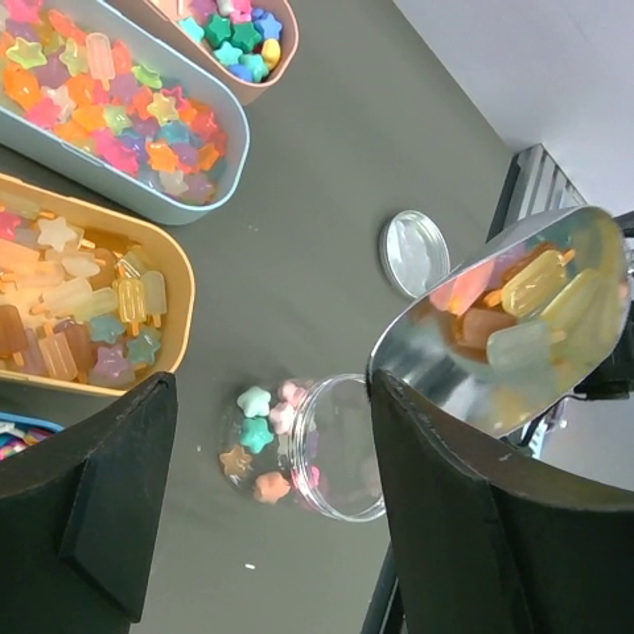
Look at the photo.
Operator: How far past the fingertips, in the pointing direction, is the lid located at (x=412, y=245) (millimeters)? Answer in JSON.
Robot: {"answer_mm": 296}
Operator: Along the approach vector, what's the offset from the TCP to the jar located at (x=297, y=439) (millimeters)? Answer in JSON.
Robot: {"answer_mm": 51}
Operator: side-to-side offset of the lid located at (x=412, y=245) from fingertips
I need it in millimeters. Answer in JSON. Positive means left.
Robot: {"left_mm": -136}
